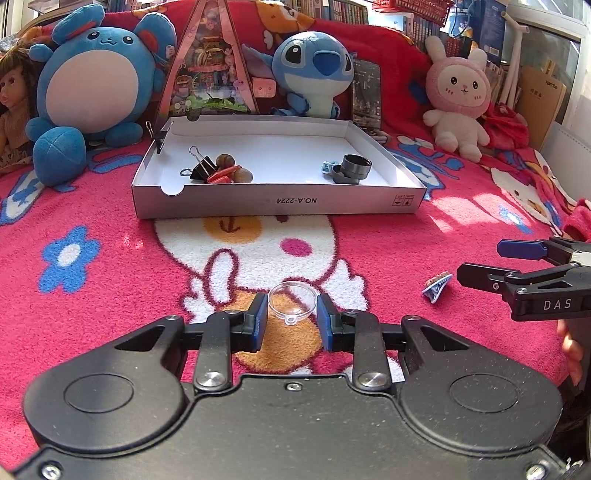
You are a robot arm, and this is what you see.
Depth to the point at (248, 367), please.
Around 14.2 centimeters

How much farther into the scene does the point at (260, 68) lie than the point at (336, 285)?
Around 21.8 centimeters

distance from camera to the point at (311, 304)?
Around 18.4 centimeters

